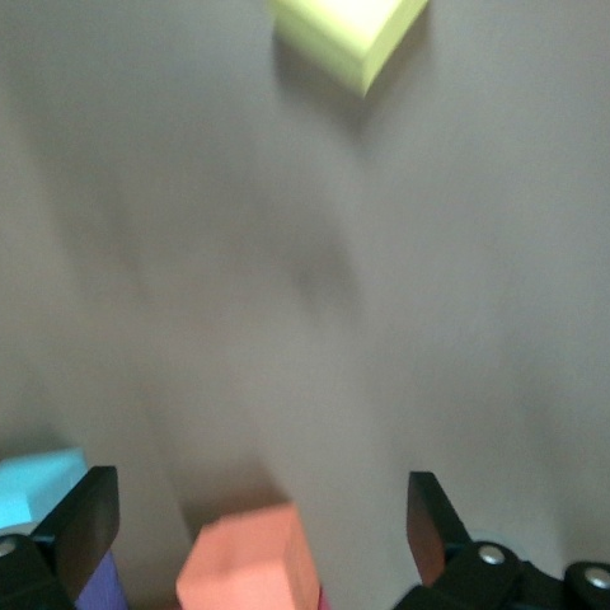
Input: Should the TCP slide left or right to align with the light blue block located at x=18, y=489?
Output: left
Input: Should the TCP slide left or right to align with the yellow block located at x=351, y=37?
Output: right
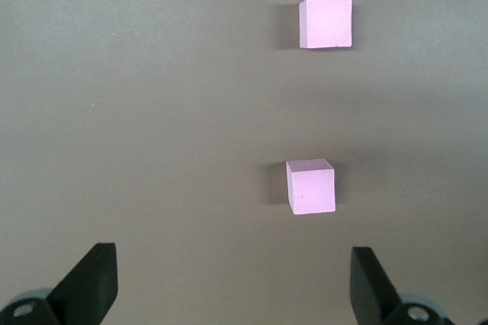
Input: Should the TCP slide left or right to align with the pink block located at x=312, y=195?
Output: right
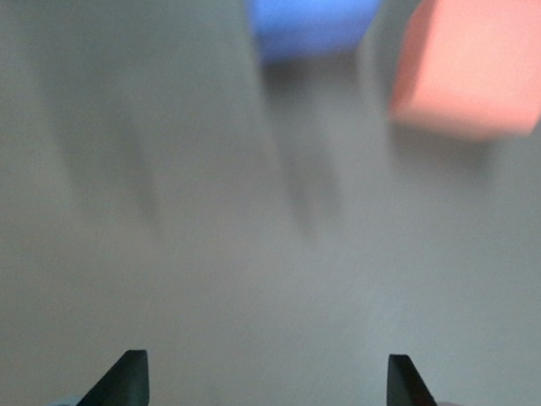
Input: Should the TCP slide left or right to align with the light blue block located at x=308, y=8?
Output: right
